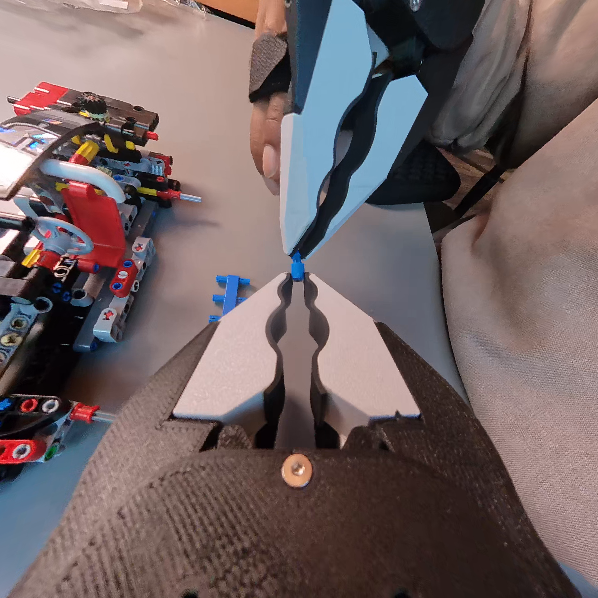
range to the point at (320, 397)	7.2 cm
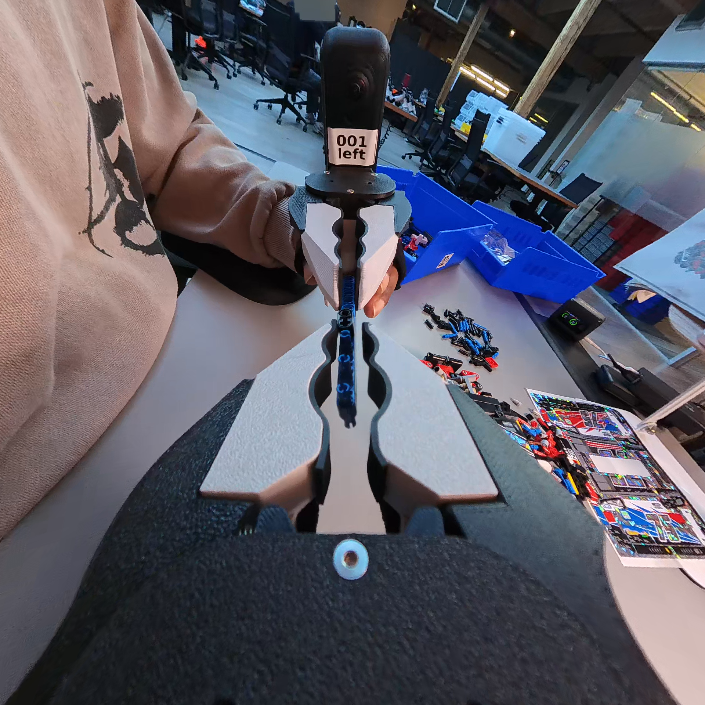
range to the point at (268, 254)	32.8 cm
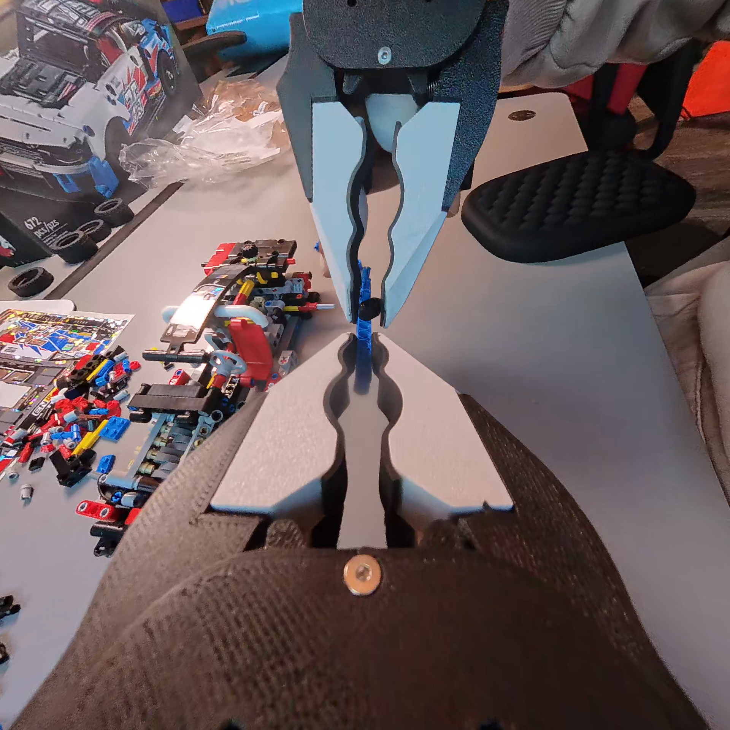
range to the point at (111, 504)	17.2 cm
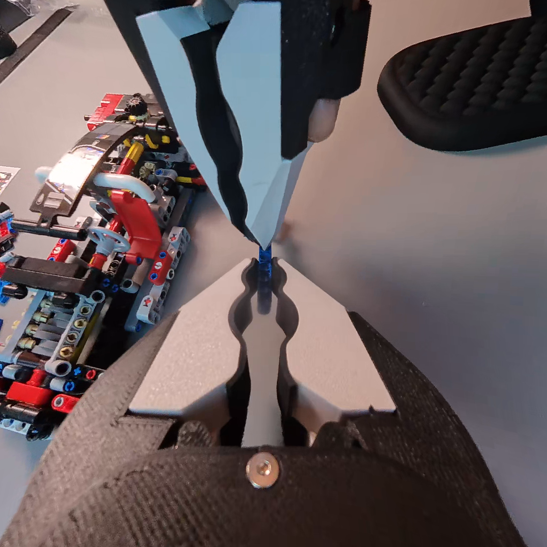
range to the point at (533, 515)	12.3 cm
